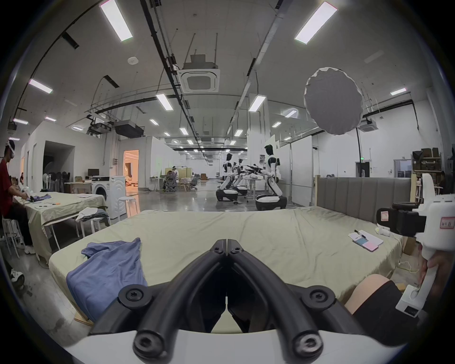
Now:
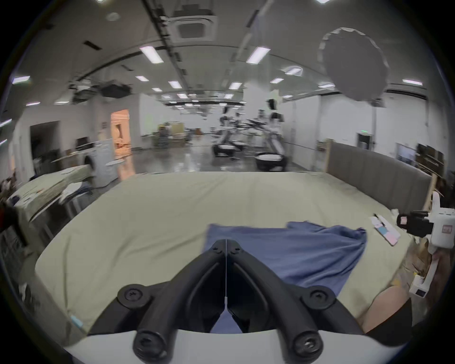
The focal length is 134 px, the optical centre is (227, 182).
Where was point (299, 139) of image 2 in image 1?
[297, 179]
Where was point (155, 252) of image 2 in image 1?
[167, 257]
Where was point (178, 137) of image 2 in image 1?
[185, 181]
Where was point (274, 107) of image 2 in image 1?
[271, 152]
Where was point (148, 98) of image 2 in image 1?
[158, 141]
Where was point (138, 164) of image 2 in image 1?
[144, 204]
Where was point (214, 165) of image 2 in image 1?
[217, 209]
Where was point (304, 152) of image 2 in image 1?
[302, 191]
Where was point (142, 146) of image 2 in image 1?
[149, 187]
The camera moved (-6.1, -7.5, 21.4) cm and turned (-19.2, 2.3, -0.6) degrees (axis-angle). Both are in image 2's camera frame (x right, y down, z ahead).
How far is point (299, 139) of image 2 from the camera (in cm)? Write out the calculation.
In image 1: (297, 179)
Lens distortion: too large to triangulate
Depth ≈ 310.0 cm
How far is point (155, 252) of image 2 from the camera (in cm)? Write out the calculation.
In image 1: (167, 257)
Lens distortion: too large to triangulate
Depth ≈ 34.1 cm
